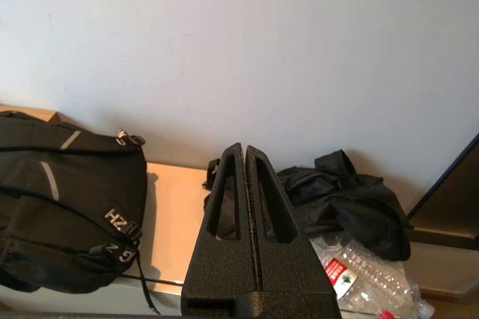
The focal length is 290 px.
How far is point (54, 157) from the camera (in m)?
0.516
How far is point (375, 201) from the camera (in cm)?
59.9
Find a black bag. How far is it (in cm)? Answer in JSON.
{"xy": [41, 180], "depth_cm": 46.3}
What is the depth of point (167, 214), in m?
0.708
